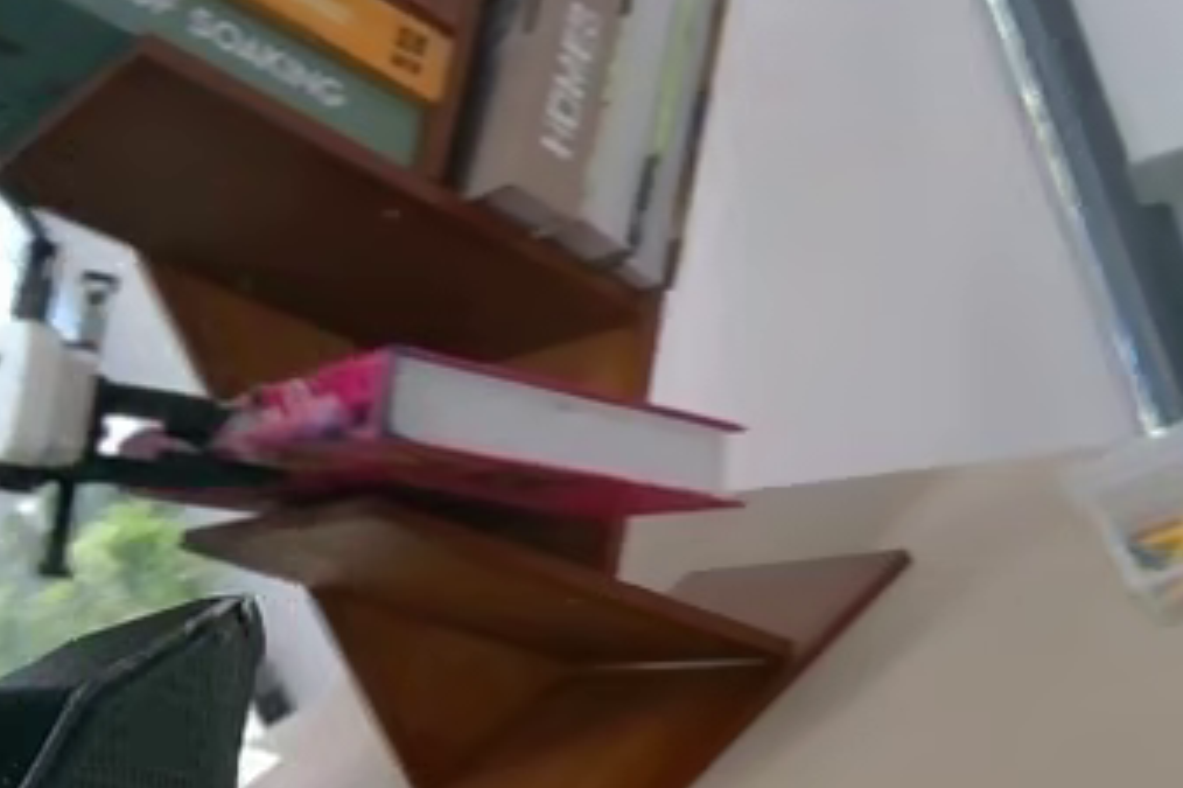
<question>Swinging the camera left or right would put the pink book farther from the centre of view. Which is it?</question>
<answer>right</answer>
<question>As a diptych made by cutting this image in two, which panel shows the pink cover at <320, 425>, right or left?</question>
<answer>left</answer>
